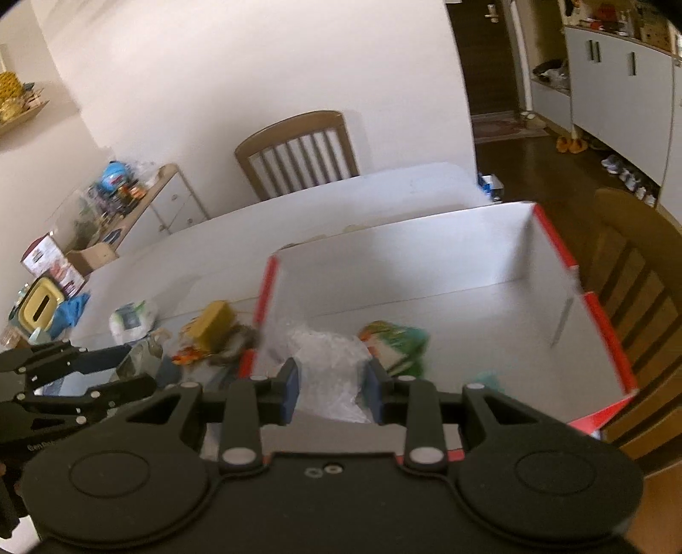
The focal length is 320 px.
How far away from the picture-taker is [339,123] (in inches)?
41.87

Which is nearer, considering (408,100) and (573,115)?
(408,100)

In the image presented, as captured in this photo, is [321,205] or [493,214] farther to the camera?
[321,205]

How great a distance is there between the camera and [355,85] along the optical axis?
3.423 ft

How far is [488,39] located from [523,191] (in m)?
1.629

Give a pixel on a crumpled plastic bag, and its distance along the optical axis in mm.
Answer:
(327, 371), 136 mm

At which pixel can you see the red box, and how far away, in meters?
(605, 324), 0.159 meters

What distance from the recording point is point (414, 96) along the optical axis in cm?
106.8

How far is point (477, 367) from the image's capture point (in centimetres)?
28.3

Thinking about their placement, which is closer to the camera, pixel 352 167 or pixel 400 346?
pixel 400 346

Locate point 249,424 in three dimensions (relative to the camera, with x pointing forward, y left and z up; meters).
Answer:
(0.070, 0.021, -0.032)

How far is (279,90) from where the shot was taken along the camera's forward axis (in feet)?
3.451

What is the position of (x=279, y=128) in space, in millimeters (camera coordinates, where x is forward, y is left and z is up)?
(1095, 214, 630)

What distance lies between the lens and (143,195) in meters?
1.108

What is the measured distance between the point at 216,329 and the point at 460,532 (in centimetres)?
42.3

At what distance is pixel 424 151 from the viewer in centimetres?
124.0

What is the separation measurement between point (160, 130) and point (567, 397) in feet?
5.131

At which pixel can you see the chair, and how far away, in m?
[298,149], 1.203 m

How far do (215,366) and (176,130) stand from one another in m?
1.214

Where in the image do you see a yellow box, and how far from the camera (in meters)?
(212, 318), 0.414 meters

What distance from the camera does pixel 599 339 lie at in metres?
0.164
